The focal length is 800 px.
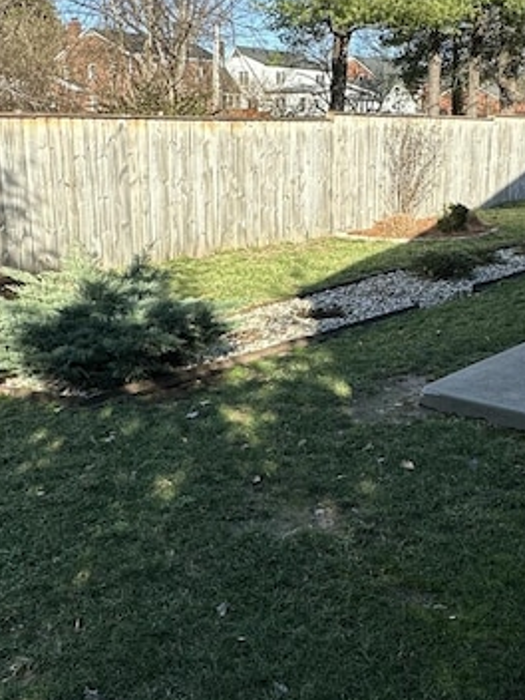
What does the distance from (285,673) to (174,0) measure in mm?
19595

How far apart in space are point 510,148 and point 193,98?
738cm

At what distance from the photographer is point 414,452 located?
3.82 m

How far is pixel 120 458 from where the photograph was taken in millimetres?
4074

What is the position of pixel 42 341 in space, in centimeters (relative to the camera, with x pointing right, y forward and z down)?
(-138, 525, -6)

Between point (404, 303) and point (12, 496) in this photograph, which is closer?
point (12, 496)

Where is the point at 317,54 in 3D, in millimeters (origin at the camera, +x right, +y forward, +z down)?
(1351, 19075, -7070)

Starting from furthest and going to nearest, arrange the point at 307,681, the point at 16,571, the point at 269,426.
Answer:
the point at 269,426, the point at 16,571, the point at 307,681

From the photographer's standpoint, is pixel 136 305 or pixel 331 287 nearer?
pixel 136 305

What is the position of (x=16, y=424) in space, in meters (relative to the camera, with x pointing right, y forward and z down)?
(-1.36, 4.65, 0.42)

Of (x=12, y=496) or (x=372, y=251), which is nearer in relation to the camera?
(x=12, y=496)

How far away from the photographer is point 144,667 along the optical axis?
2.47 meters

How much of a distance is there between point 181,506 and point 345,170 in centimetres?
935

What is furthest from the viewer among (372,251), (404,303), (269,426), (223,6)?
(223,6)

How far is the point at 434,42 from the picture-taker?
1790 cm

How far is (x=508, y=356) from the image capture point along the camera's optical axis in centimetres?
493

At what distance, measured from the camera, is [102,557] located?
312 centimetres

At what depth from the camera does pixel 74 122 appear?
28.9 feet

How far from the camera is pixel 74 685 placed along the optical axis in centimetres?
242

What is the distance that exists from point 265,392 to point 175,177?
18.3 ft

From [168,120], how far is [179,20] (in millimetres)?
11387

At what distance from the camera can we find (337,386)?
495 cm

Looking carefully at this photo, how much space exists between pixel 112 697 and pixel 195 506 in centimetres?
117
